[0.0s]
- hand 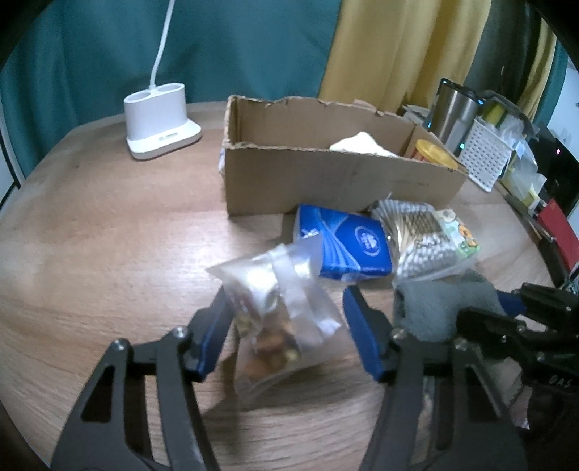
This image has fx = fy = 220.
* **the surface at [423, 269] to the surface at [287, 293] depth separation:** 2.2 inches
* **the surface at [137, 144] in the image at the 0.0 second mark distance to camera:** 8.7 inches
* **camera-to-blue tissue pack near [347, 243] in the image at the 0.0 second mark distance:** 6.0 inches
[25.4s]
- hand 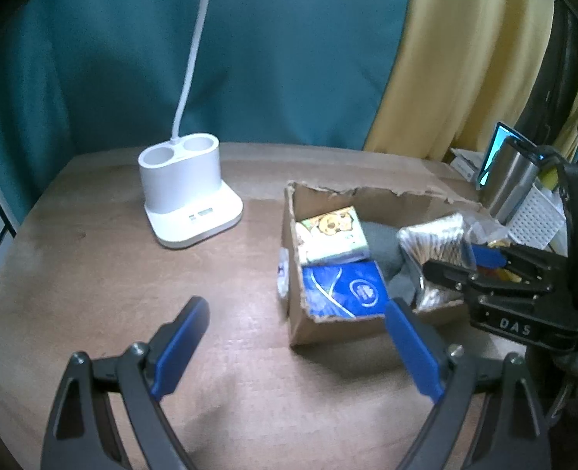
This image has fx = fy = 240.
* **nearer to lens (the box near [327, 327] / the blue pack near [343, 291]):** the box
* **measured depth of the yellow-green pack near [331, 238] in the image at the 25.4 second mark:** 7.7 inches
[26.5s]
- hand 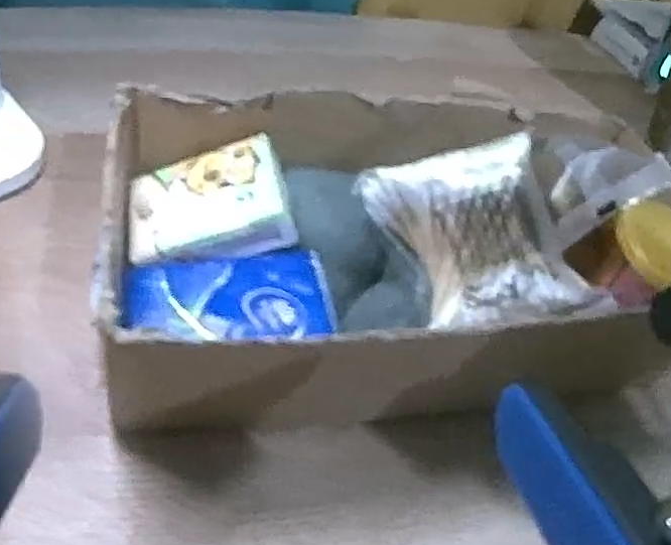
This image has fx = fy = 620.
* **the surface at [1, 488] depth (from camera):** 3.5 inches
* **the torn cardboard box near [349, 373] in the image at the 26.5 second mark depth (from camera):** 7.3 inches
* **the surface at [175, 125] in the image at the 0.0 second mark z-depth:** 10.0 inches
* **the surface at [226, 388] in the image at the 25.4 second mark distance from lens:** 5.4 inches
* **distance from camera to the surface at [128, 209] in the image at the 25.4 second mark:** 9.5 inches
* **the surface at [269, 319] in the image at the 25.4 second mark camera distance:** 7.1 inches
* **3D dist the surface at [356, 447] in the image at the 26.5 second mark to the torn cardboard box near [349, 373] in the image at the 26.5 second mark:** 1.9 inches
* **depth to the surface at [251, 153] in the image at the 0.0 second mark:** 5.3 inches
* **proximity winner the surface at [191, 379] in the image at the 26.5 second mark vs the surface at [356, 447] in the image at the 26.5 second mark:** the surface at [191, 379] in the image at the 26.5 second mark
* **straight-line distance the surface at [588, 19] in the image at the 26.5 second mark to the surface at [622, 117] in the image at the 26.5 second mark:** 6.8 inches
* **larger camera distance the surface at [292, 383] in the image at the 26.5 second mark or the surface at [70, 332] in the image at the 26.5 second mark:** the surface at [70, 332] in the image at the 26.5 second mark
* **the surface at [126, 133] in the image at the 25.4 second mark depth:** 12.5 inches
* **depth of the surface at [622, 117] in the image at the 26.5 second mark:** 17.8 inches
